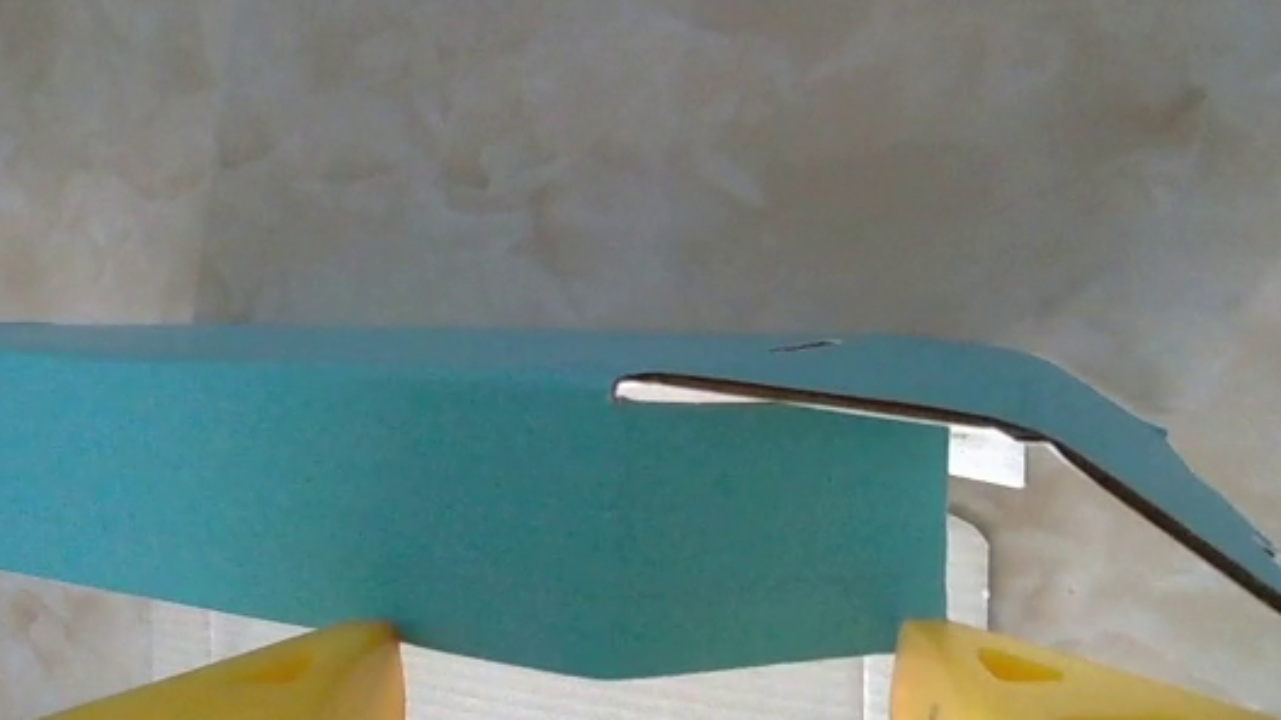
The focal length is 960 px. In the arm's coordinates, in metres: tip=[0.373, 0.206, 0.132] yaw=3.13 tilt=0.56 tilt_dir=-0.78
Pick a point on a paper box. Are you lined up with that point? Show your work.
Paper box: pixel (595, 505)
Where the gripper would land: (647, 668)
Offset right in the image ≈ 0.000 m
Offset up in the image ≈ 0.019 m
Image right, in the arm's axes = (cos(yaw), sin(yaw)) = (cos(3.13), sin(3.13)) = (-1.000, 0.012)
Image up, in the arm's axes = (-sin(yaw), cos(yaw)) = (-0.012, -1.000)
Move = offset right × image right + offset up × image up = 0.000 × (-1.000, 0.012) + 0.019 × (-0.012, -1.000) = (0.000, -0.019) m
Target = tip + move = (0.373, 0.206) + (0.000, -0.019) = (0.373, 0.187) m
Length of the move = √(0.000² + (-0.019)²) = 0.019 m
Lined up (within 0.02 m)? 0.019 < 0.02, so yes
